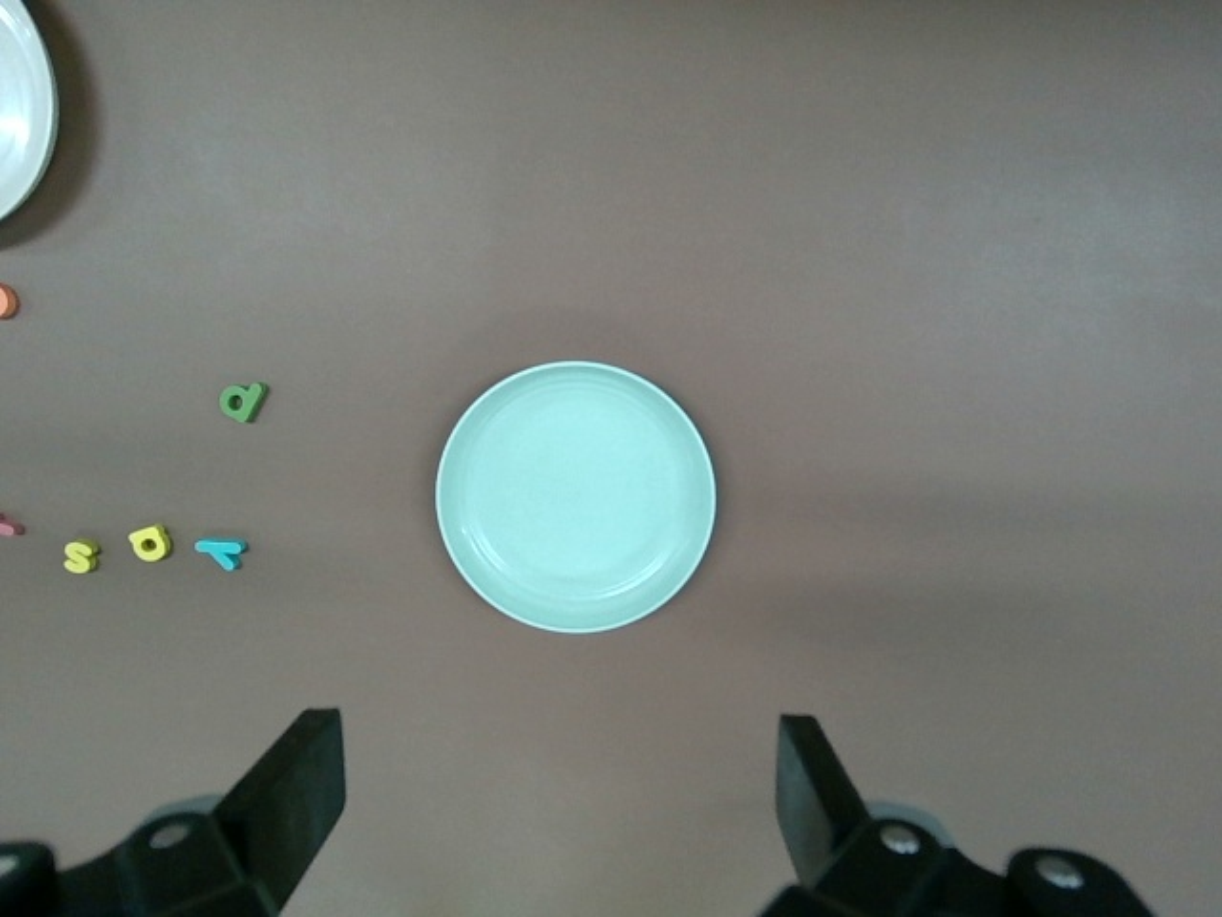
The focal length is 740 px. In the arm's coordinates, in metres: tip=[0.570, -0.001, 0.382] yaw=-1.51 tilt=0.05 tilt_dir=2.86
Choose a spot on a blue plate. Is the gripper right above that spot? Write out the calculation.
Blue plate: pixel (575, 476)
Where the gripper would land: (605, 457)
Error right in the image ≈ -0.021 m
Error up in the image ≈ -0.014 m
Image right, in the arm's axes = (cos(yaw), sin(yaw)) = (cos(-1.51), sin(-1.51)) = (0.061, -0.998)
Image up, in the arm's axes = (-sin(yaw), cos(yaw)) = (0.998, 0.061)
Move = error right × image right + error up × image up = -0.021 × (0.061, -0.998) + (-0.014) × (0.998, 0.061) = (-0.015, 0.020) m
New position = tip + move = (0.570, -0.001) + (-0.015, 0.020) = (0.555, 0.019) m
Distance to move = √((-0.015)² + 0.020²) = 0.025 m
Lined up (within 0.02 m)? 0.025 ≥ 0.02, so no
